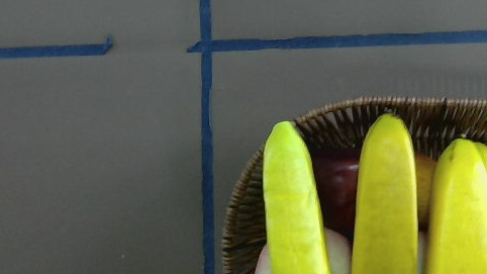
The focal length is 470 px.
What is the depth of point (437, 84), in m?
0.38
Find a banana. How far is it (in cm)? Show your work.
Pixel: (293, 213)
Edges: (267, 230), (322, 221)
Apparent size = sqrt((322 - 267)**2 + (230 - 221)**2) = 56 px
Physical size ~ 3.5 cm
Depth = focal length * physical size / apparent size = 470 * 3.5 / 56 = 29.4 cm
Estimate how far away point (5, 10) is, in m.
0.43
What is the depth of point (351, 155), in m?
0.33
